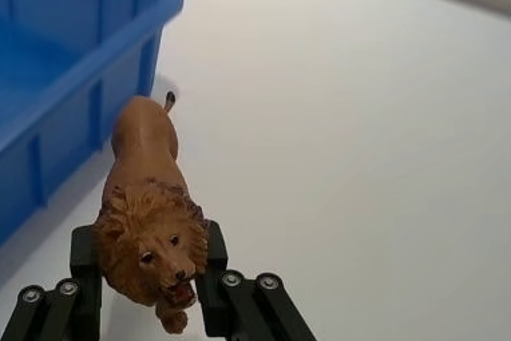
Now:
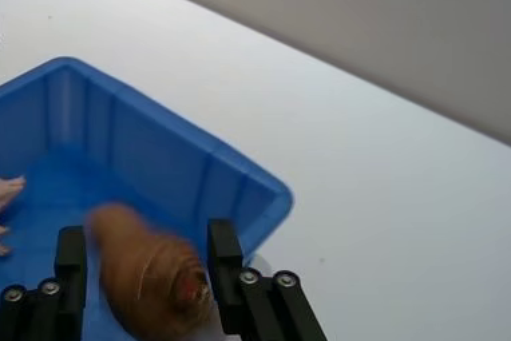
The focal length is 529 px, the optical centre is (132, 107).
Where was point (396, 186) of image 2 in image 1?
[295, 18]
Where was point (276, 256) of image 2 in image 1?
[182, 78]
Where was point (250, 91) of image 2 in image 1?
out of view
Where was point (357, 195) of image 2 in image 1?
[259, 27]
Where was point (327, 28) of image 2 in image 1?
out of view
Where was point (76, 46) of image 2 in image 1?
out of view
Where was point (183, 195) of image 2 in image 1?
[85, 25]
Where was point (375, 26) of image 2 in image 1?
out of view
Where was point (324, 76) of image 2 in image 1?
out of view
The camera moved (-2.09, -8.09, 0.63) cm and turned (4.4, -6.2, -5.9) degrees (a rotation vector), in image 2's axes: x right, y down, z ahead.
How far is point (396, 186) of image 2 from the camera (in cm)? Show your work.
Same point in image 1: (295, 18)
Lens distortion: small
Without the rotation = (295, 18) rotated by (-4.4, 6.2, 5.9) degrees = (365, 77)
Parallax in y = 77 - 186 = -109 px
Pixels from centre = 77 - 107 = -30 px
Depth = (focal length * move down - pixels from centre * move ahead) / parallax = (529 * (-8.09) - (-30) * 0.63) / (-109) = (-4279.61 - (-18.9)) / (-109) = -4260.71 / (-109) = 39.1 cm
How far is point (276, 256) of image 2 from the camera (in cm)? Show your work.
Same point in image 1: (182, 78)
Lens distortion: small
Without the rotation = (182, 78) rotated by (-4.4, 6.2, 5.9) degrees = (241, 127)
Parallax in y = 127 - 256 = -129 px
Pixels from centre = 127 - 107 = 20 px
Depth = (focal length * move down - pixels from centre * move ahead) / parallax = (529 * (-8.09) - 20 * 0.63) / (-129) = (-4279.61 - 12.6) / (-129) = -4292.21 / (-129) = 33.3 cm
